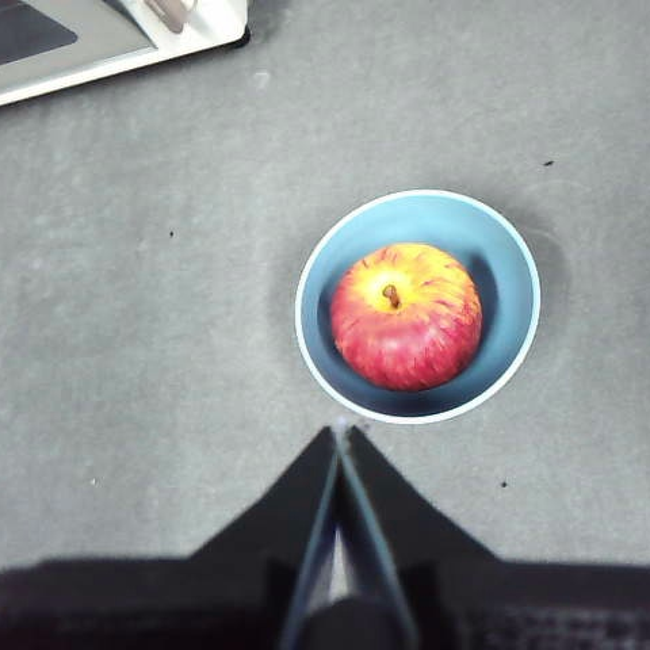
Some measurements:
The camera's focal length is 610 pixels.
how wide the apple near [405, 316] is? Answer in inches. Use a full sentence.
To grasp the apple near [405, 316], the gripper must open about 2.9 in.
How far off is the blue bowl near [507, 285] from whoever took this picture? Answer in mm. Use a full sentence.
The depth of the blue bowl near [507, 285] is 310 mm.
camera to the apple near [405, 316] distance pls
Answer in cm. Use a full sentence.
The apple near [405, 316] has a depth from the camera of 28.5 cm.
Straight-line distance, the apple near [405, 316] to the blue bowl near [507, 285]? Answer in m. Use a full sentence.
The straight-line distance between the apple near [405, 316] and the blue bowl near [507, 285] is 0.062 m.
